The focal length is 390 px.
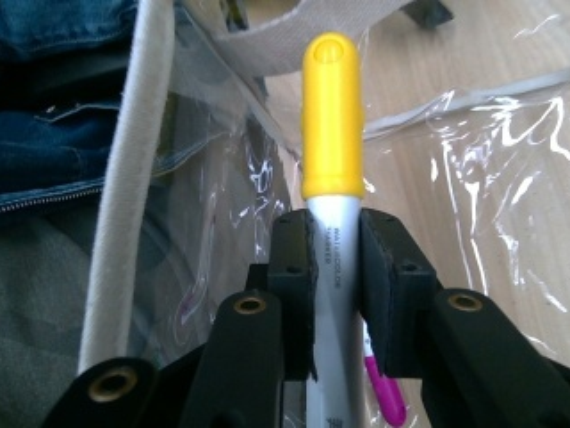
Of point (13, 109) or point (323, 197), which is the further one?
point (13, 109)

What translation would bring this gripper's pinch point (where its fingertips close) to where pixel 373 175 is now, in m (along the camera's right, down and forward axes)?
(0.050, -0.036, 0.164)

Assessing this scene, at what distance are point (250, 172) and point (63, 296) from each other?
6.15 inches

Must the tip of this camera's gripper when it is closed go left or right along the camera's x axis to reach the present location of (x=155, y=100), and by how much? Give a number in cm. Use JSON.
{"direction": "left", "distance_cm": 4.3}

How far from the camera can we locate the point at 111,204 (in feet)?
0.287

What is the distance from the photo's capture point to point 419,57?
27.8 cm

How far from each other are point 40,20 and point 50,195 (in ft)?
0.525

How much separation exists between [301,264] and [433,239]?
20.4 cm

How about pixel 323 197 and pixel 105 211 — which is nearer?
pixel 105 211

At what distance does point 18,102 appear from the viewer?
374mm

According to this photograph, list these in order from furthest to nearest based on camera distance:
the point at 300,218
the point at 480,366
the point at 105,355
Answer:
the point at 300,218
the point at 105,355
the point at 480,366

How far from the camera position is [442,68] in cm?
27.3

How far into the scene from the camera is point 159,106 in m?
0.092

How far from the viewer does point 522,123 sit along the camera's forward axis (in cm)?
25.4

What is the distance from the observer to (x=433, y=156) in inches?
10.49

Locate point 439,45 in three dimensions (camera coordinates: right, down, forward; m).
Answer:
(0.112, -0.122, 0.275)

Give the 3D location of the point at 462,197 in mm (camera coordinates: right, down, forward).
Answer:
(121, -12, 258)

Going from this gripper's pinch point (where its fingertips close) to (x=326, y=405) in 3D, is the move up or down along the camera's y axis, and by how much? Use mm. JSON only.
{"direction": "down", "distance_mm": 37}

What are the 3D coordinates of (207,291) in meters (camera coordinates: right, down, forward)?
(-0.061, 0.061, 0.308)

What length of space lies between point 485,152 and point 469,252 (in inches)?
2.72

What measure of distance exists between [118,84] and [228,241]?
181 mm

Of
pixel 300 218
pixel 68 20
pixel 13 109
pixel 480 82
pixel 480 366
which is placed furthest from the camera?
pixel 13 109

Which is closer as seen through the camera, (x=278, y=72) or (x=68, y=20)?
(x=278, y=72)

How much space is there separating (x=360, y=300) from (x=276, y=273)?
34 millimetres

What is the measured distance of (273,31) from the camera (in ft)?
0.391

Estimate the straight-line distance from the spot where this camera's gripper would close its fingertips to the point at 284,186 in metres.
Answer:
0.185

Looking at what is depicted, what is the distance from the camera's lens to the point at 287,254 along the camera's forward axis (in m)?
0.085
